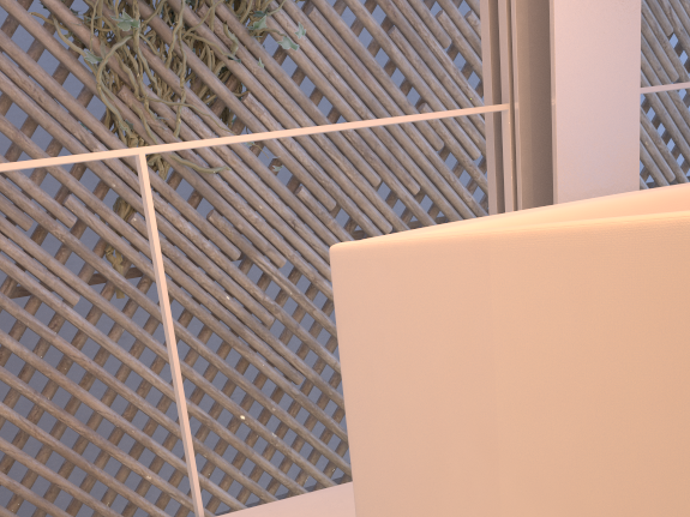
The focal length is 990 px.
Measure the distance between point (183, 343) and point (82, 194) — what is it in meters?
1.71

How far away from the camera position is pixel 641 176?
4.12m

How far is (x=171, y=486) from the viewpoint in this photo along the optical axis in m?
2.88

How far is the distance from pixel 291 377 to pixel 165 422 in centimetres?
45

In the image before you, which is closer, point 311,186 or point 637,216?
point 637,216

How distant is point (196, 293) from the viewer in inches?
116

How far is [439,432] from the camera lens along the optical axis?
93 centimetres

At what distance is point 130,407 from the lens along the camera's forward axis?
9.46ft

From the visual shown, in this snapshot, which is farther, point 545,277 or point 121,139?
point 121,139

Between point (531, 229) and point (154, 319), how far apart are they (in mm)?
2245

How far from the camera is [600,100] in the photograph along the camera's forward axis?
5.19 ft

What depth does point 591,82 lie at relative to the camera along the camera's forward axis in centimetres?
157

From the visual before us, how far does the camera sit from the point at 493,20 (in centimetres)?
166

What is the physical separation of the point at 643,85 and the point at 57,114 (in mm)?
2181

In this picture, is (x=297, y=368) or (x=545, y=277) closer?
(x=545, y=277)

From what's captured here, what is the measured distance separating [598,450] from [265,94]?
2.46 meters

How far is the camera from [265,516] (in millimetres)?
1349

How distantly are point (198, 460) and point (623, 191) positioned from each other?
10.4 feet

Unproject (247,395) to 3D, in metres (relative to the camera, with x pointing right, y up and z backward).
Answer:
(-0.29, -0.40, -3.11)

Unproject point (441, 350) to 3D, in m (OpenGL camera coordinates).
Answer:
(0.09, -0.08, -0.92)

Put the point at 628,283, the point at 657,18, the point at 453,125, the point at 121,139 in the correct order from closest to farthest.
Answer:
1. the point at 628,283
2. the point at 121,139
3. the point at 453,125
4. the point at 657,18

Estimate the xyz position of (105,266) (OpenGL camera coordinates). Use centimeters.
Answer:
(-65, -2, -280)

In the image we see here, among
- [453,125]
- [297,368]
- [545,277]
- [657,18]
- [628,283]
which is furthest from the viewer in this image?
[657,18]
